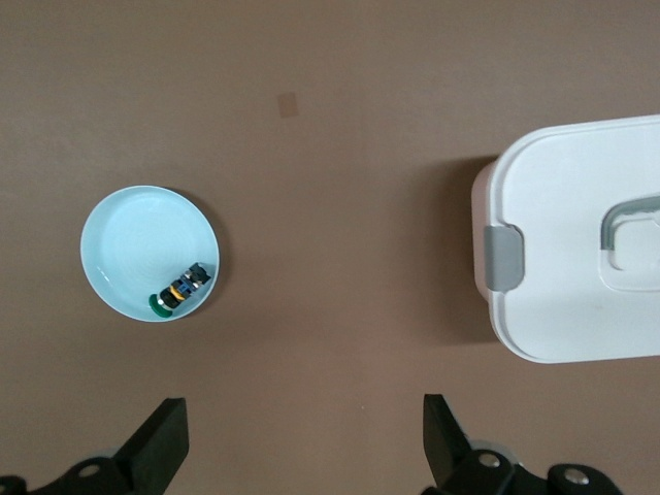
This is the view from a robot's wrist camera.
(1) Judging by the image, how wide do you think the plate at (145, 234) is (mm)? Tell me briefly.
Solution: The plate at (145, 234) measures 186 millimeters across.
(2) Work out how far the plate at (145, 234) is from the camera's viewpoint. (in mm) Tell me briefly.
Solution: The camera sees the plate at (145, 234) at a depth of 540 millimeters.
